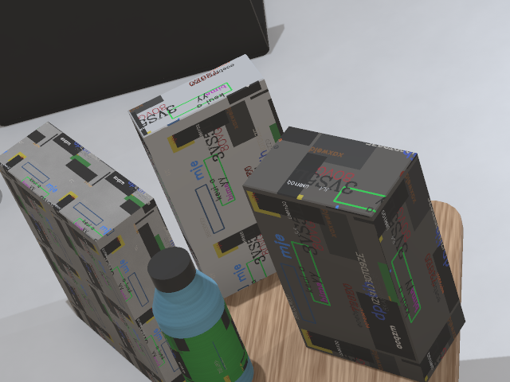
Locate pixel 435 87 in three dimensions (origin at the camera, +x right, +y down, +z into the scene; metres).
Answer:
(0.186, -0.107, 1.585)

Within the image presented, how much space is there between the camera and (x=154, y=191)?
62.63 inches

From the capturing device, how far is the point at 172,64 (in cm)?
170.2

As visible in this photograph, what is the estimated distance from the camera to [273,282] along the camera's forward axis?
1.16 m

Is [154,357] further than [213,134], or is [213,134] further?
[154,357]

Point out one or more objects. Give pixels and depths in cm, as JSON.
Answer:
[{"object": "laptop", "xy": [115, 48], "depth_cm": 167.4}]

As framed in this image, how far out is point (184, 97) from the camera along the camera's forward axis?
3.506 ft

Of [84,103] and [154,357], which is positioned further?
[84,103]

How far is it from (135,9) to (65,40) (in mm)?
86

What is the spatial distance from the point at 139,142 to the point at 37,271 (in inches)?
7.74

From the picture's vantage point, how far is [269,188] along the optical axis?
0.98 metres

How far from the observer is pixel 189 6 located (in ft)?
5.38

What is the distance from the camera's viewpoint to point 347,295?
3.347ft

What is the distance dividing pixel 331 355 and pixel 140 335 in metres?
0.27

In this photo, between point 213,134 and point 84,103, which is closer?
point 213,134

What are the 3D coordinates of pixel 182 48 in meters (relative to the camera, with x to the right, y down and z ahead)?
(-0.080, -0.157, 1.684)

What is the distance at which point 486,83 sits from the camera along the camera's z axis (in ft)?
5.14

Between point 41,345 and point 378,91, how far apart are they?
440 mm
